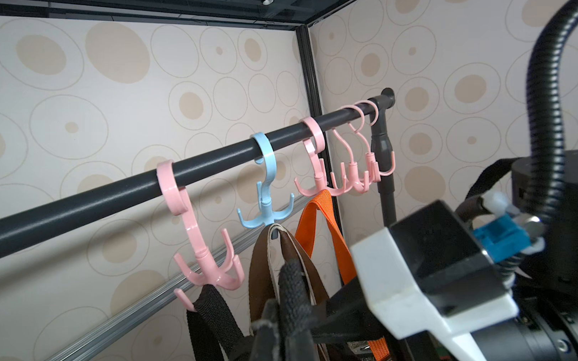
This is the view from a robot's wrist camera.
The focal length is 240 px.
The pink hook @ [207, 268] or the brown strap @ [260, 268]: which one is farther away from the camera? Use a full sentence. Of the pink hook @ [207, 268] and the brown strap @ [260, 268], the more distant from the viewpoint is the brown strap.
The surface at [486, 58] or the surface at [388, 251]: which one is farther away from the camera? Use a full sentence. Of the surface at [486, 58] and the surface at [388, 251], the more distant from the viewpoint is the surface at [486, 58].
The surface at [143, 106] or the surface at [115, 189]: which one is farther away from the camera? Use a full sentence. Of the surface at [143, 106] and the surface at [115, 189], the more distant from the viewpoint is the surface at [143, 106].
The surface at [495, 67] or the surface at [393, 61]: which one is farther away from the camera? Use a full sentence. Of the surface at [495, 67] and the surface at [393, 61], the more distant from the viewpoint is the surface at [393, 61].
